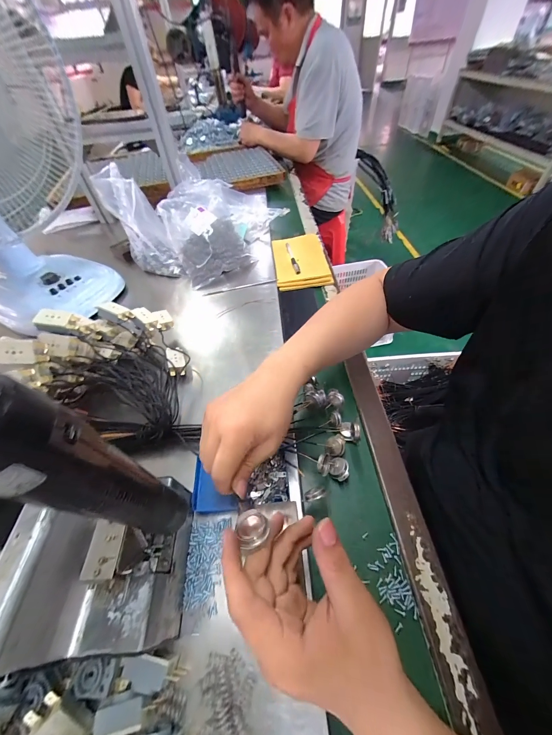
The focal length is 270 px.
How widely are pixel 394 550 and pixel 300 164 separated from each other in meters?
1.47

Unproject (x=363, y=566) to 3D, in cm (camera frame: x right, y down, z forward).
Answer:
(9.5, 21.7, 28.9)

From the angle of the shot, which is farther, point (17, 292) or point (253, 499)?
point (17, 292)

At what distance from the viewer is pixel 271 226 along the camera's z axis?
0.87 meters

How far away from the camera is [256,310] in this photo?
1.932 feet

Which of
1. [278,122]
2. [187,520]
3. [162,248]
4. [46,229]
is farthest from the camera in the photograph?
[278,122]

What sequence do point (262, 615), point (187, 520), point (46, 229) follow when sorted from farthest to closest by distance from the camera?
point (46, 229), point (187, 520), point (262, 615)

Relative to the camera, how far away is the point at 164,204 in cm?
63.2

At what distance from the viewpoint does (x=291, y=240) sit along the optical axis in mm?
732

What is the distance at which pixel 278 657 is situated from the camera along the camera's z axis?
14.9 cm

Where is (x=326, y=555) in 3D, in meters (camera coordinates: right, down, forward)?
(0.033, 0.122, 0.173)

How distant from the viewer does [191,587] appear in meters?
0.27

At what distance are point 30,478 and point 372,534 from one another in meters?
0.33

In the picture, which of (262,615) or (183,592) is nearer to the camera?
(262,615)

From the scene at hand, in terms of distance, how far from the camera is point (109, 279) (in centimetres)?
60.6

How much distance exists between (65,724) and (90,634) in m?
0.08

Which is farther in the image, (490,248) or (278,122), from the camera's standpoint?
(278,122)

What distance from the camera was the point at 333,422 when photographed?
1.254 feet

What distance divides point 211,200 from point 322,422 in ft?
1.95

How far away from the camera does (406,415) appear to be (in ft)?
2.89

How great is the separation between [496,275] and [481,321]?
0.05 metres

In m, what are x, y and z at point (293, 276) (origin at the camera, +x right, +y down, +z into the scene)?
(0.048, -0.252, 0.739)

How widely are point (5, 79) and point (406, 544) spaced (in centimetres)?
79.5
